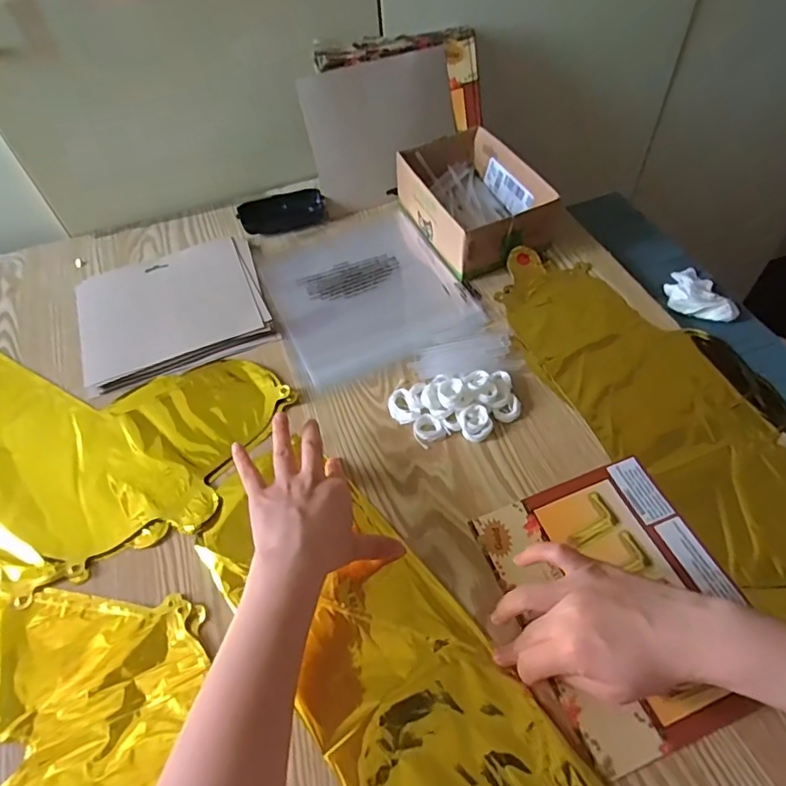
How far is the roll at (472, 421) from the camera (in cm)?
49.6
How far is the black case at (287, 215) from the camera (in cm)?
70.5
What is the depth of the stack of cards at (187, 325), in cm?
61.3
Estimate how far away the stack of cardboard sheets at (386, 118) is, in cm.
69.1
